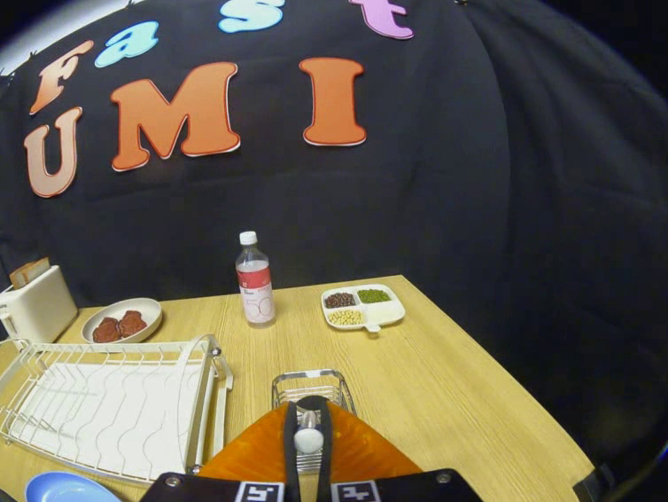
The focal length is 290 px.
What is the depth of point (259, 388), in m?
0.357
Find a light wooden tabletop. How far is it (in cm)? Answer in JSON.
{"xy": [439, 399], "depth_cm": 29.8}
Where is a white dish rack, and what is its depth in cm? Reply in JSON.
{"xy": [107, 403], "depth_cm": 31.5}
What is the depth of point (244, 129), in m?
0.561
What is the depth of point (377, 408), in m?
0.303
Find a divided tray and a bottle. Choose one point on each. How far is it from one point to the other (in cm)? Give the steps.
Divided tray: at (363, 308), depth ≈ 50.8 cm
Bottle: at (254, 280), depth ≈ 46.2 cm
Difference in the image plane ≈ 19.3 cm
Depth difference = 50.8 - 46.2 = 4.6 cm
Straight-line distance = √(difference in the image plane² + depth difference²) = √(19.3² + 4.6²) = 19.8 cm
